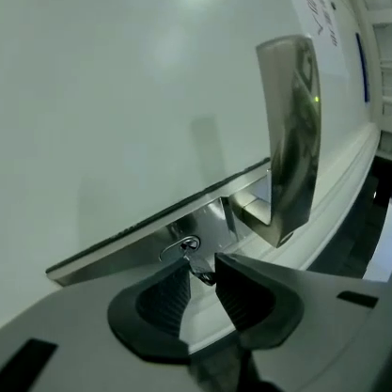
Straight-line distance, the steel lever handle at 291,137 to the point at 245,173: 7.0 centimeters.
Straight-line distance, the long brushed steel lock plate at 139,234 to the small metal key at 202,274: 5.5 centimeters.
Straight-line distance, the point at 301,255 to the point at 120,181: 24.4 centimeters.
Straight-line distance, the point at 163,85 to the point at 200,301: 19.0 centimeters.
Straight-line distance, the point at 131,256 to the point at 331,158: 34.3 centimeters.
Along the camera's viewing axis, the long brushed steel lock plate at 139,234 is 10.1 centimeters out.
